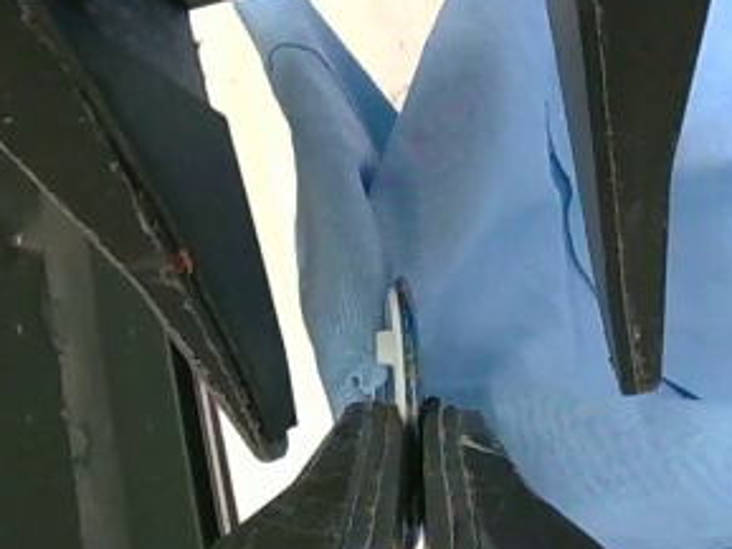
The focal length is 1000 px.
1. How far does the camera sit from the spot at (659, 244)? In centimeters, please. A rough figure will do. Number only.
13
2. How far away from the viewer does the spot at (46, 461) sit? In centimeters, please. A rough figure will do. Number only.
46
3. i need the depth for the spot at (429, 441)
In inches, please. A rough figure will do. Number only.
5
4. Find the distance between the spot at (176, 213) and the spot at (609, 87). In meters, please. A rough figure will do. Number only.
0.06
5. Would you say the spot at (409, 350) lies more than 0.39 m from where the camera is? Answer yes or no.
no
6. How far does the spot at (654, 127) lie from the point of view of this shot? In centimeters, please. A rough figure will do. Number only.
12
